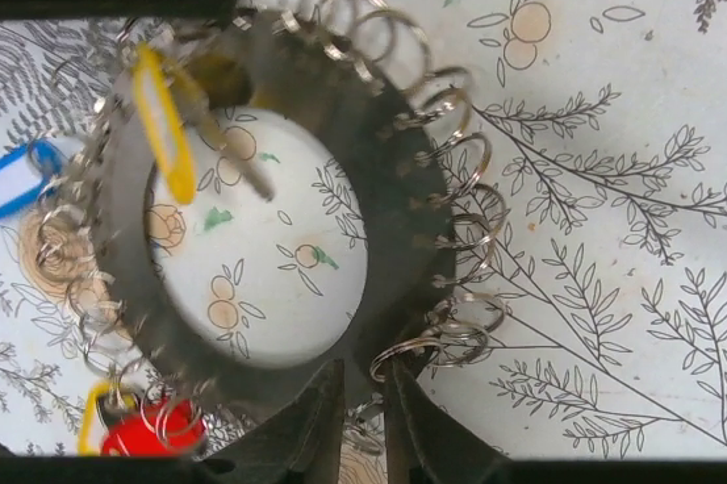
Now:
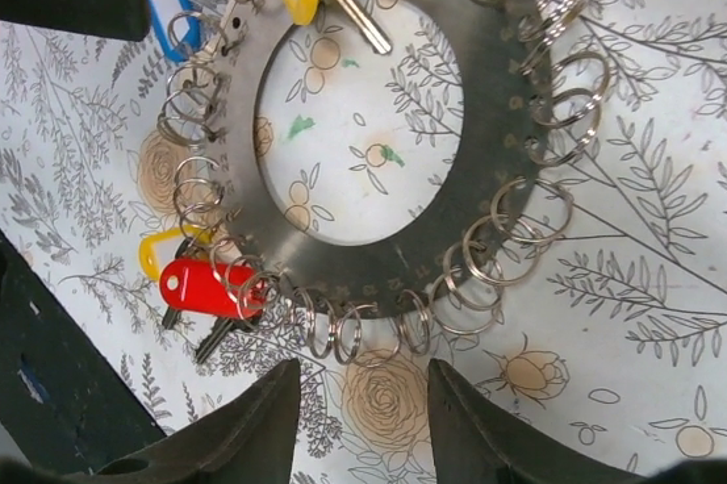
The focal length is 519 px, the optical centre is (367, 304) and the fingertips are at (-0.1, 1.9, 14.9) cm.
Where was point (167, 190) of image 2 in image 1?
[60, 274]
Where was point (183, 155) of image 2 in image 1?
[74, 238]
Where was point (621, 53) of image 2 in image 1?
[553, 179]
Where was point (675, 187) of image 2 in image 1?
[604, 306]
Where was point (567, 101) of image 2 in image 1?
[502, 220]
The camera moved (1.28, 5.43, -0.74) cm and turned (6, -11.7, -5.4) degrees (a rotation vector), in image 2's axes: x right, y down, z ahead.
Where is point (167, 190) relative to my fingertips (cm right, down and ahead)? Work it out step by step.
Match in image 1: (60, 274)
Lens distortion: small
With the camera's turn undone = (60, 274) rotated by (-6, 11.7, 5.4) degrees = (191, 307)
Parallax in y = 307 - 190 = 117 px
Pixels from centre = 307 - 304 = 3 px
Depth = (focal length * move down - pixels from centre * move ahead) / parallax = (519 * 5.43 - 3 * (-0.74)) / 117 = (2818.17 - (-2.22)) / 117 = 2820.39 / 117 = 24.1 cm
Right of the camera = (x - centre x) * depth / focal length = (167 - 367) * 24.1 / 519 = -9.3 cm
Down from the camera = (y - centre y) * depth / focal length = (190 - 304) * 24.1 / 519 = -5.3 cm
From the fingertips = (right, down, depth) - fingertips = (-9.3, -5.3, 24.1) - (-0.1, 1.9, 14.9) = (-9.2, -7.2, 9.2) cm
Between the fingers? no
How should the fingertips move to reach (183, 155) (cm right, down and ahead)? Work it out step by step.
Match in image 1: (74, 238)
Lens distortion: small
With the camera's turn undone = (74, 238) rotated by (-6, 11.7, 5.4) degrees = (207, 276)
Parallax in y = 276 - 155 = 121 px
Pixels from centre = 276 - 304 = -28 px
Depth = (focal length * move down - pixels from centre * move ahead) / parallax = (519 * 5.43 - (-28) * (-0.74)) / 121 = (2818.17 - 20.72) / 121 = 2797.45 / 121 = 23.1 cm
Right of the camera = (x - centre x) * depth / focal length = (183 - 367) * 23.1 / 519 = -8.2 cm
Down from the camera = (y - centre y) * depth / focal length = (155 - 304) * 23.1 / 519 = -6.6 cm
From the fingertips = (right, down, depth) - fingertips = (-8.2, -6.6, 23.1) - (-0.1, 1.9, 14.9) = (-8.1, -8.5, 8.2) cm
Between the fingers? no
